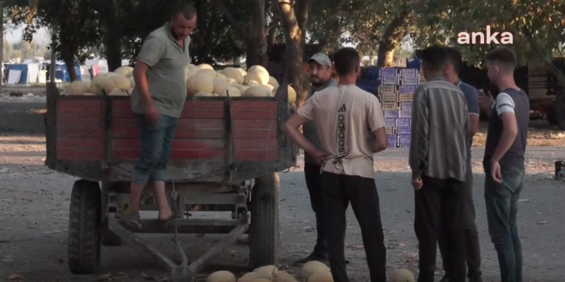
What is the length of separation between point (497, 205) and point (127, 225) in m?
2.77

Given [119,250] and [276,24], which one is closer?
[119,250]

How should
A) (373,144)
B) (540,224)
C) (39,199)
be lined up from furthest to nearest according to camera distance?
(39,199)
(540,224)
(373,144)

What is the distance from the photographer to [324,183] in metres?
6.86

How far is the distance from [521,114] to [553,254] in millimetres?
2675

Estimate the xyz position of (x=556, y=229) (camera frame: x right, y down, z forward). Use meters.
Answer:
(3.04, 0.98, 11.03)

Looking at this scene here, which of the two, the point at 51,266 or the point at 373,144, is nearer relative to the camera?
the point at 373,144

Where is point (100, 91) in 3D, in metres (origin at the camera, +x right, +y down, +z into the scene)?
(-1.45, -0.40, 7.92)

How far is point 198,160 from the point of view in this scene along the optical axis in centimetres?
763

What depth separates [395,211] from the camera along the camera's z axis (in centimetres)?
1256

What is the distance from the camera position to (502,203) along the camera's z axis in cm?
715

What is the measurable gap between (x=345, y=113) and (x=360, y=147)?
0.26m

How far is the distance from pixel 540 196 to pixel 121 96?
317 inches

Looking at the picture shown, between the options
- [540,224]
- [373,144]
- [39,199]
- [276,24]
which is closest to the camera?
[373,144]

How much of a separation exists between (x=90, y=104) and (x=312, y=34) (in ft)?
115

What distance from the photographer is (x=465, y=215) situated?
7.22 meters

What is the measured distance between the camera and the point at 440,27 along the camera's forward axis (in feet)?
57.7

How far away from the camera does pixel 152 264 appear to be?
8938 mm

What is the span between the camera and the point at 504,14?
42.6 feet

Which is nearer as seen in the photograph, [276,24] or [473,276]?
[473,276]

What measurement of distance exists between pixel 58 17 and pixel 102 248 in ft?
69.3

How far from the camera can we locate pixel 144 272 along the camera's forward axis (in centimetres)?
852

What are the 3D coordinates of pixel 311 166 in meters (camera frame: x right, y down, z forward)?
(0.25, 0.22, 8.57)
